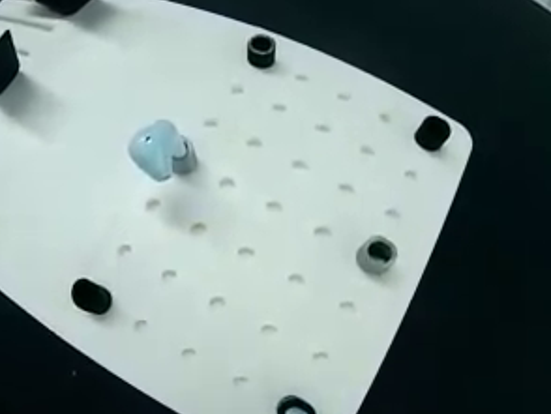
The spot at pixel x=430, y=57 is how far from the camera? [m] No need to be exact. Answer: 0.19 m
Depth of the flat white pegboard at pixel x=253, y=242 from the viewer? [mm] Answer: 140 mm
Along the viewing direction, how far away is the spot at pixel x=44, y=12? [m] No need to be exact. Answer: 0.19 m
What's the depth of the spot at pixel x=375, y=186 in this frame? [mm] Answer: 150 mm
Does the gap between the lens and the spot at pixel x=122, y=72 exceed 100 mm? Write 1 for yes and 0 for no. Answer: 1
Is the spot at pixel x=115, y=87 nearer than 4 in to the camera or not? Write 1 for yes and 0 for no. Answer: 0
